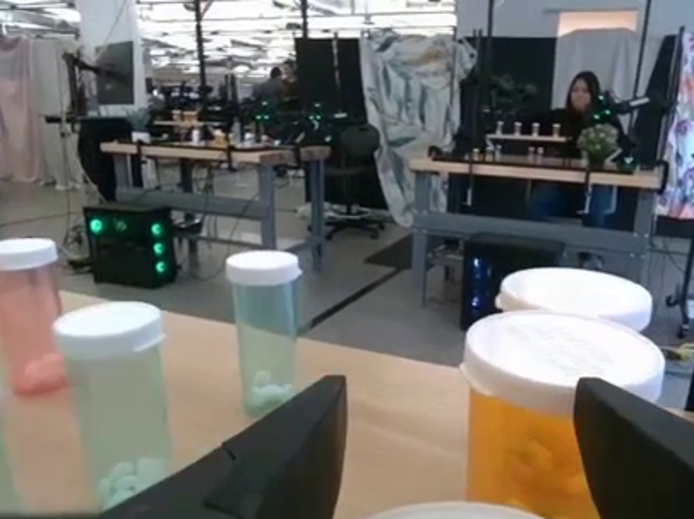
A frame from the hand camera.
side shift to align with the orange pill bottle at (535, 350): 1.8 cm to the right
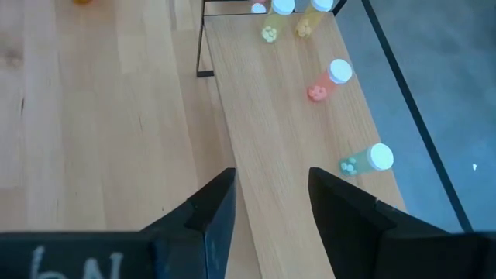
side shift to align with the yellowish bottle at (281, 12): 3.0 cm to the right
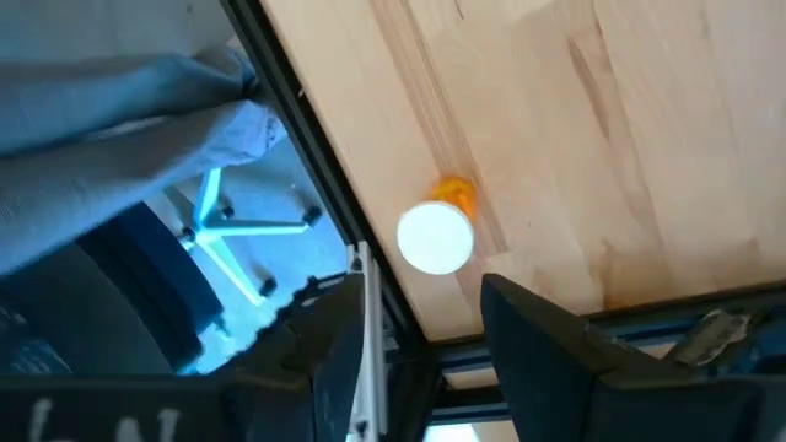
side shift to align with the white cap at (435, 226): 1.4 cm to the right
